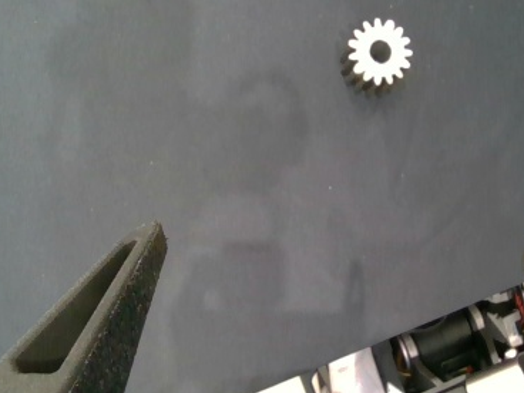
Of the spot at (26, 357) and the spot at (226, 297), the spot at (26, 357) is higher.
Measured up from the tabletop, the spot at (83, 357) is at 24 centimetres.
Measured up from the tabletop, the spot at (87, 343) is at 23 centimetres.
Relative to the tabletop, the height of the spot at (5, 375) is 24 centimetres.
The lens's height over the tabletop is 32 centimetres.
